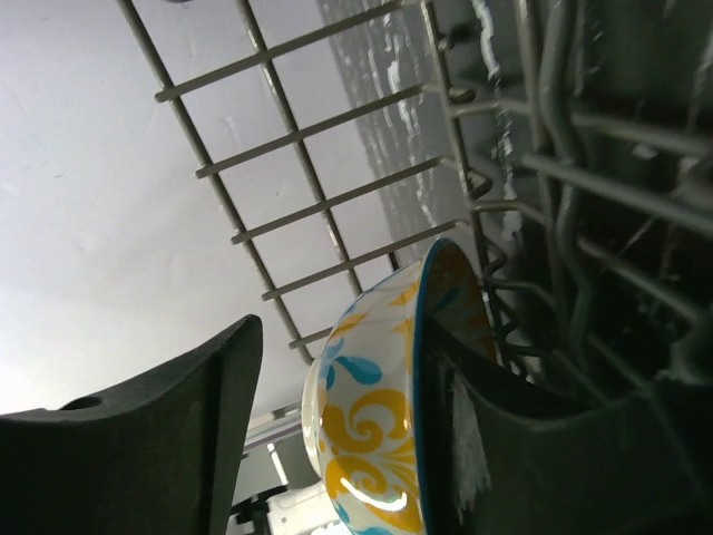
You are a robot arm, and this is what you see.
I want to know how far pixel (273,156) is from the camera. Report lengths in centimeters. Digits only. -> 56.1
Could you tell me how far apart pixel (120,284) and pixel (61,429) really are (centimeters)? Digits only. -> 66.8
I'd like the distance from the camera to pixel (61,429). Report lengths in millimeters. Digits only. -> 45
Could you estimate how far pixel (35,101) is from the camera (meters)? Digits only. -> 0.459
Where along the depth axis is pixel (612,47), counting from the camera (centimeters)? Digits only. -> 7.4
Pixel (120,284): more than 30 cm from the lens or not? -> yes
